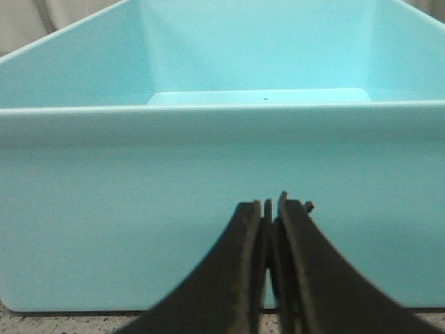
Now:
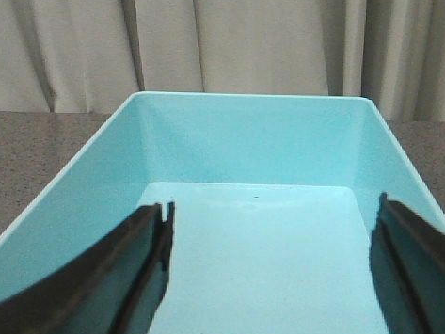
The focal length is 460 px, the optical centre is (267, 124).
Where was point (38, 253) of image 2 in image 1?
[36, 99]
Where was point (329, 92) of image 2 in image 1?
hidden
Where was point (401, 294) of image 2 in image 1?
on the gripper
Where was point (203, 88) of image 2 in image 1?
hidden
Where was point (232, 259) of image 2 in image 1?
hidden
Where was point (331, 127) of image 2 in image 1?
[340, 23]
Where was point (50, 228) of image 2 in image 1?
[48, 80]
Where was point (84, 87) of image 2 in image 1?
hidden
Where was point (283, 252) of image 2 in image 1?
hidden
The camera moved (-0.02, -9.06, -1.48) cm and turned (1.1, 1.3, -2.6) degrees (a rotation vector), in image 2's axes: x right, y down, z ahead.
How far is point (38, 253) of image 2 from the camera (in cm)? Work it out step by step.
Match in image 1: (36, 99)
Lens distortion: small
Without the rotation = (36, 99) rotated by (-1.1, -1.3, 2.6) degrees = (24, 97)
Shift in y = 97 − 253 = -156 px
Pixels from centre = 97 − 124 = -27 px
Depth = (focal length × move down − pixels from centre × move ahead) ÷ shift = (460 × (-9.06) − (-27) × (-1.48)) ÷ (-156) = (-4167.6 − 39.96) ÷ (-156) = -4207.56 ÷ (-156) = 27.0 cm
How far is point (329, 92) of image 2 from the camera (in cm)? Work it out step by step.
Match in image 1: hidden, so can't triangulate
Depth ≈ 70.5 cm
